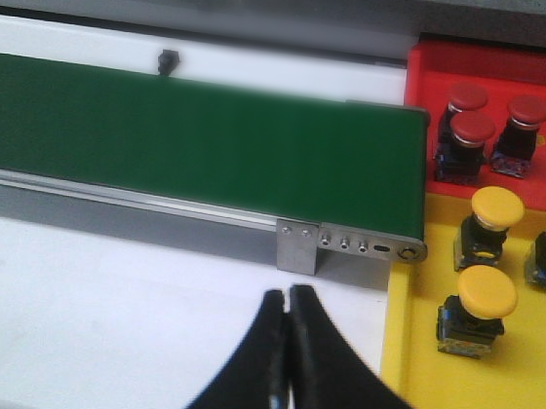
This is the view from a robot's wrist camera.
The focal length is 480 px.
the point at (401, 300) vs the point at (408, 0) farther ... The point at (408, 0).
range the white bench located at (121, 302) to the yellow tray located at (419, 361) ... 239 millimetres.
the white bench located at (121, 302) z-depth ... 401 millimetres.
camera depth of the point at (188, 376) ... 360 millimetres.
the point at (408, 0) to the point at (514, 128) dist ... 197 millimetres.
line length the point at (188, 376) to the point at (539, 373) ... 258 millimetres.
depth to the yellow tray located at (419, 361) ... 360 millimetres.
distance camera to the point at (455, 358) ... 361 millimetres.
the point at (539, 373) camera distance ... 352 millimetres.
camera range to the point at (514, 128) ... 440 millimetres.
